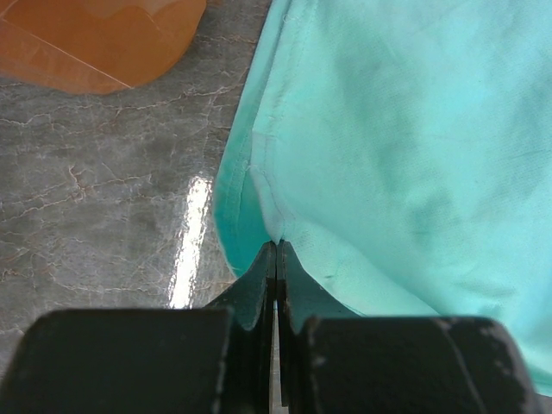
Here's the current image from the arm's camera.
How much further from the camera does the spot at (x=517, y=186) appear to be than the spot at (x=367, y=323)? Use millimeters. A rough figure will do.
Answer:
approx. 180 millimeters
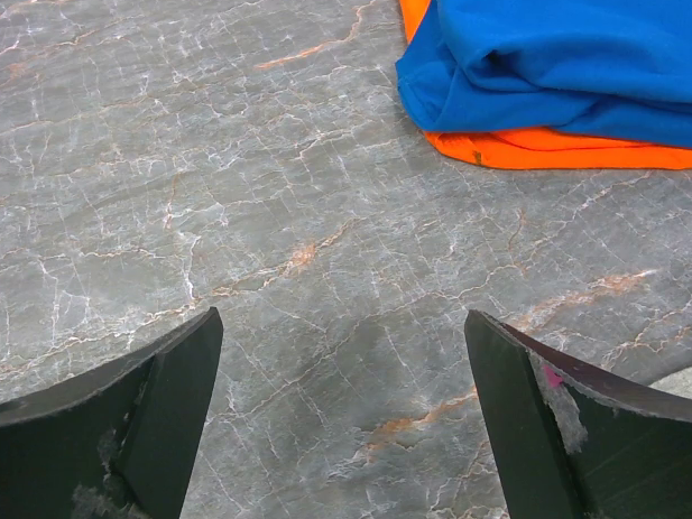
How much further from the camera does the spot at (x=40, y=91) appear to be than the spot at (x=71, y=433)? Use millimeters. A rough figure will do.
Answer:
approx. 247 millimeters
